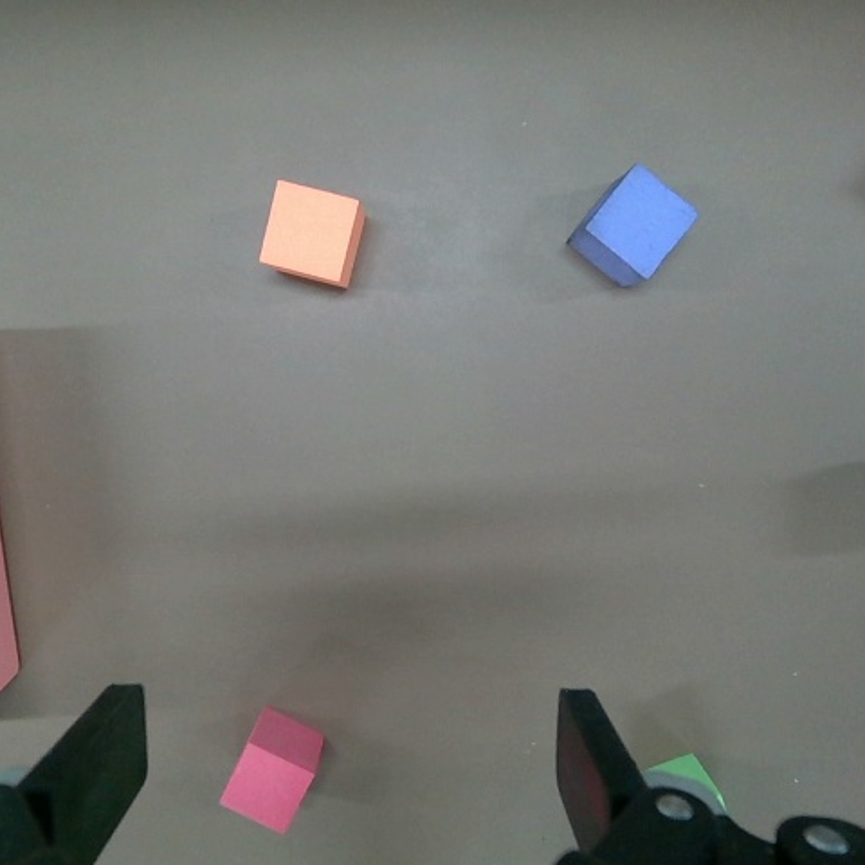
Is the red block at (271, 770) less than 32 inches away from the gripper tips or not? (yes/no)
Yes
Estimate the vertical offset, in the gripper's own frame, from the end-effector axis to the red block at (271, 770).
9.2 inches down
